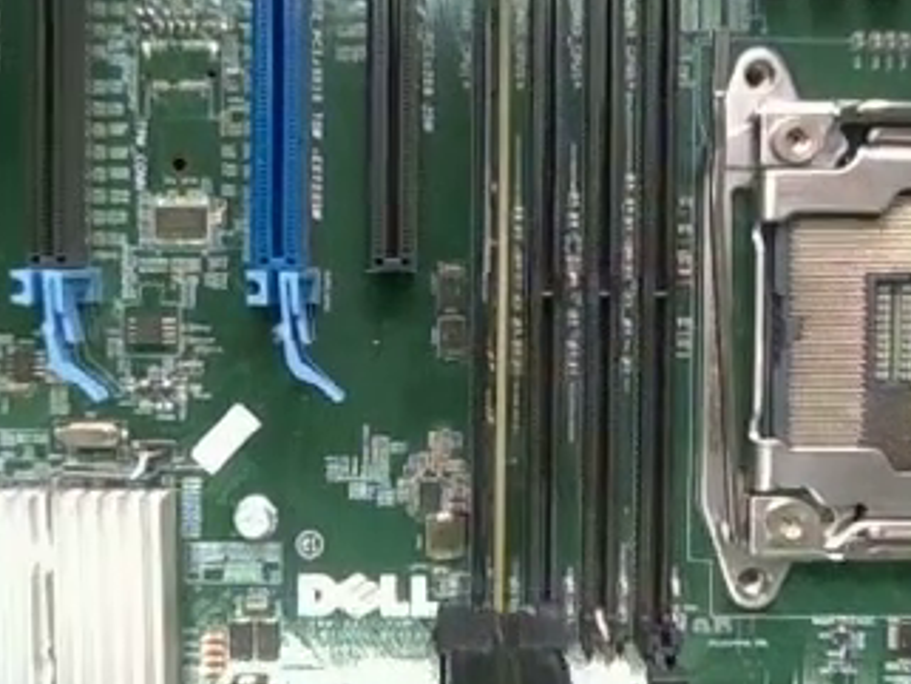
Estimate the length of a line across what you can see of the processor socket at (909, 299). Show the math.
Physical size ≈ 8.3 cm
Endpoints: (909, 103), (909, 557)
Size in pixels = 557 - 103 = 454 px
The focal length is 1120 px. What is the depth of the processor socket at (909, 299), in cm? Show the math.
Distance from the camera = focal length * physical size / size in pixels = 1120 * 8.3 / 454 = 20.5 cm
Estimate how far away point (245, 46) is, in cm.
20.9
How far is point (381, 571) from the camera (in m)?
0.211
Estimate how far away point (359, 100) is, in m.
0.209
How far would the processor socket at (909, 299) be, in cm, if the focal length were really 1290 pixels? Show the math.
Distance from the camera = focal length * physical size / size in pixels = 1290 * 8.3 / 454 = 23.6 cm
